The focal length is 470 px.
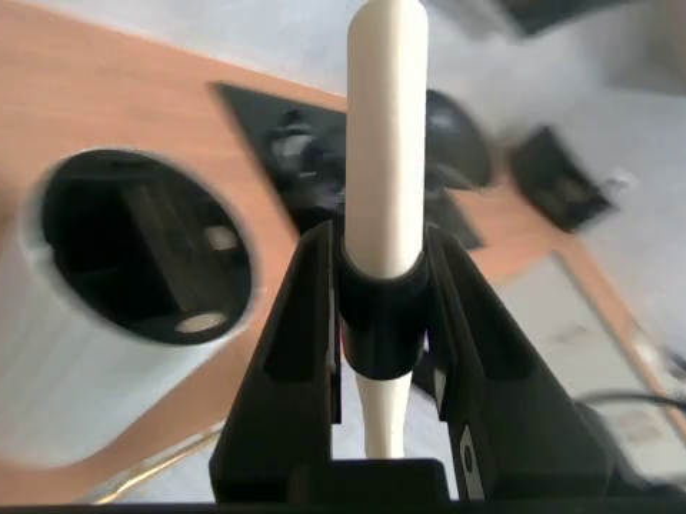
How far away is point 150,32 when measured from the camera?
2.317ft

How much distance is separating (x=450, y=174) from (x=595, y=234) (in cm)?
66.8

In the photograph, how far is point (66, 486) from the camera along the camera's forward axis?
1.113 feet

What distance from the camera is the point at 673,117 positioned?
1.370 m

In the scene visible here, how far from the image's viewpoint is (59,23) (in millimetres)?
580

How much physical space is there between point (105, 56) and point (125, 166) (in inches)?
17.18

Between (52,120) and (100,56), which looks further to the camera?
(100,56)

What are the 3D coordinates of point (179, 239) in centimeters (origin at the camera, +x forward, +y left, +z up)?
(27.5, 9.6, 1.1)

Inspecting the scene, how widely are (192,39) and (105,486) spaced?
67.6cm

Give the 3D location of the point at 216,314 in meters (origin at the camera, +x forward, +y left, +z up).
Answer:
(0.265, 0.072, -0.033)

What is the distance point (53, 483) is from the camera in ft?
1.095

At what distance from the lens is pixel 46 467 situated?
0.334 metres

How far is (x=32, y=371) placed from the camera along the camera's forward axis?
0.860 feet

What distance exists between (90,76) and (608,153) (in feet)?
4.778

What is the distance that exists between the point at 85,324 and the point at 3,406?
12.7 cm

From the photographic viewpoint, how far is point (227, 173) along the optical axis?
26.17 inches

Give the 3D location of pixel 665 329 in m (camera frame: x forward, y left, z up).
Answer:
(1.356, -0.947, -0.212)

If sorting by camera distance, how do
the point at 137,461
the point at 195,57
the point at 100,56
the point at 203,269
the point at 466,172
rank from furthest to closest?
the point at 466,172
the point at 195,57
the point at 100,56
the point at 137,461
the point at 203,269

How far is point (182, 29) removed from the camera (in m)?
0.741

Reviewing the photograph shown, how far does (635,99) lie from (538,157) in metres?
0.326

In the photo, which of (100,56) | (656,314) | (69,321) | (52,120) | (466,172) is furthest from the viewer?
(656,314)

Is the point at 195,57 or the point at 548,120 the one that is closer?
the point at 195,57

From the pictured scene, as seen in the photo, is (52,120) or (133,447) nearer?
(133,447)
